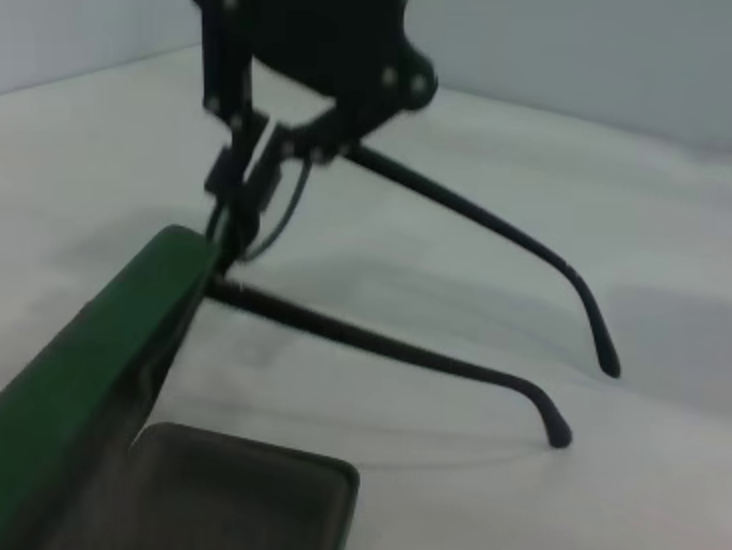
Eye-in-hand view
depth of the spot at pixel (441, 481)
approximately 15.2 in
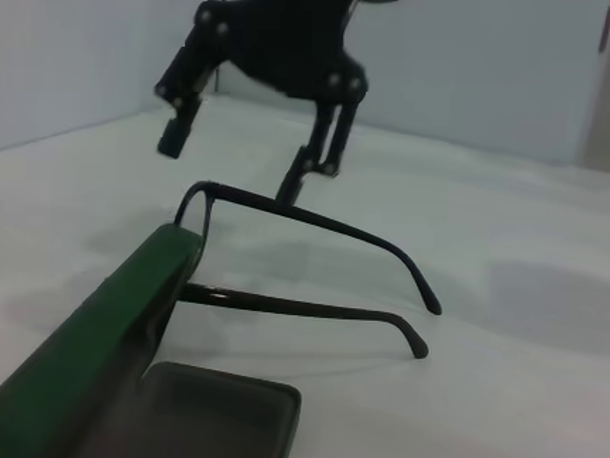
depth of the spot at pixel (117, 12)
approximately 28.9 in
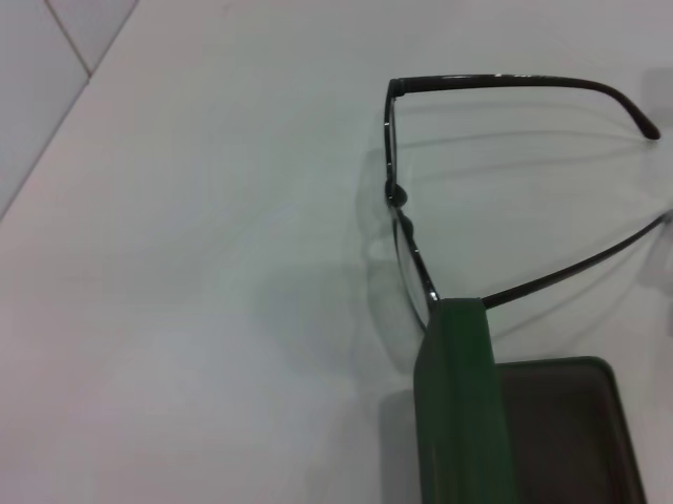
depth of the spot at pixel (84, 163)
approximately 16.0 in
